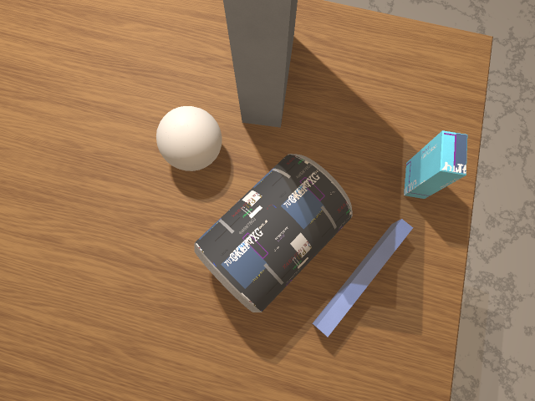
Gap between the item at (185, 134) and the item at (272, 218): 1.8 inches
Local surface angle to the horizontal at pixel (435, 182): 90 degrees
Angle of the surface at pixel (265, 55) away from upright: 0 degrees
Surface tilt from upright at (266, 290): 40 degrees
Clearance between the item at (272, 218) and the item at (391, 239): 1.4 inches
